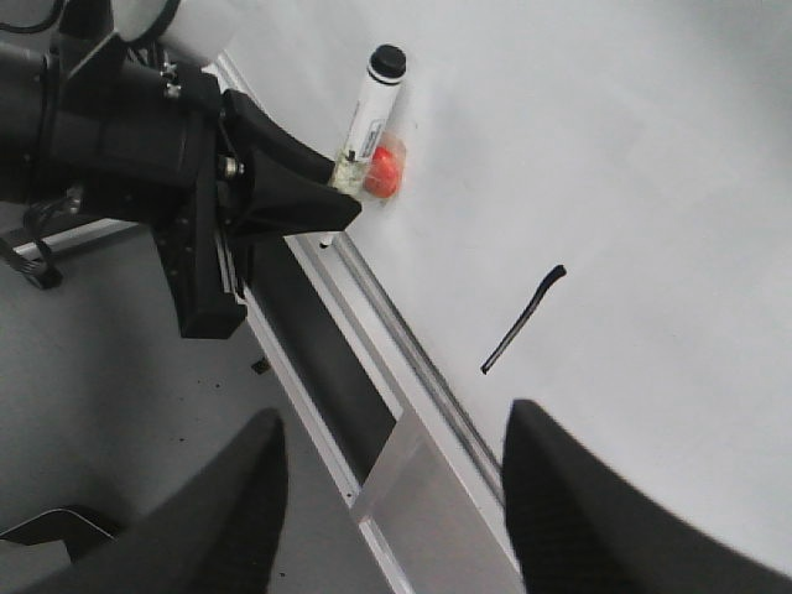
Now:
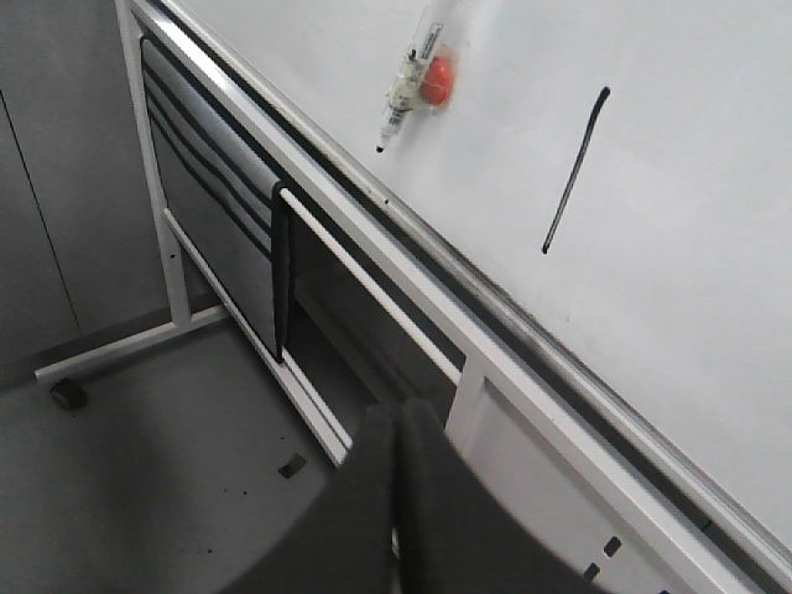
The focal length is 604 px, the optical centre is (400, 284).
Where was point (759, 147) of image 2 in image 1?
[719, 426]
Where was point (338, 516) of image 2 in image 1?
on the gripper
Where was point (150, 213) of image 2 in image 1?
hidden
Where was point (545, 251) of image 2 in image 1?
[484, 371]
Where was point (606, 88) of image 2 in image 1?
[562, 267]
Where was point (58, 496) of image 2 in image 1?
[34, 377]
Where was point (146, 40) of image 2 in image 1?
out of view
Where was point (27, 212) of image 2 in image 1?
out of view
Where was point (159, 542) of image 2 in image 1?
[132, 428]
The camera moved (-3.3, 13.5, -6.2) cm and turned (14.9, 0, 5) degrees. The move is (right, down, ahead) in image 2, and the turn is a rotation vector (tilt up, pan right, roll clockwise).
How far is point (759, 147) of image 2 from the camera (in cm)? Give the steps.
In image 1: (719, 426)
Lens distortion: small
Corrected for the turn = (719, 426) rotated by (-14.9, 0, -5) degrees = (769, 574)
Parallax in y = 574 - 147 = 427 px
Pixels from centre = 574 - 284 = 290 px
Depth = (focal length * move down - pixels from centre * move ahead) / parallax = (604 * 13.5 - 290 * (-6.2)) / 427 = (8154 - (-1798)) / 427 = 9952 / 427 = 23.3 cm
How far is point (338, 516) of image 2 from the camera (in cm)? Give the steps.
In image 1: it moves with the camera, so can't triangulate
Estimated depth ≈ 7.5 cm
